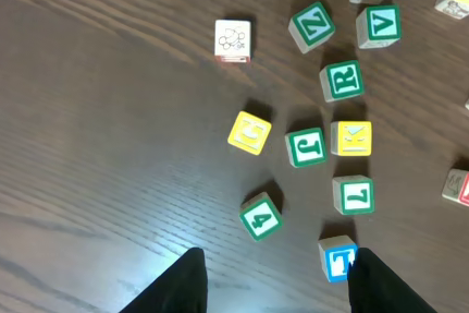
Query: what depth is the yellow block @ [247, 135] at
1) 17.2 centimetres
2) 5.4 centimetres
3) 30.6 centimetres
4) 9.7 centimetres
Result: 3)
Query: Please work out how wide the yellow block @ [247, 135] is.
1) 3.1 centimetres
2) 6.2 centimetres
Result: 1)
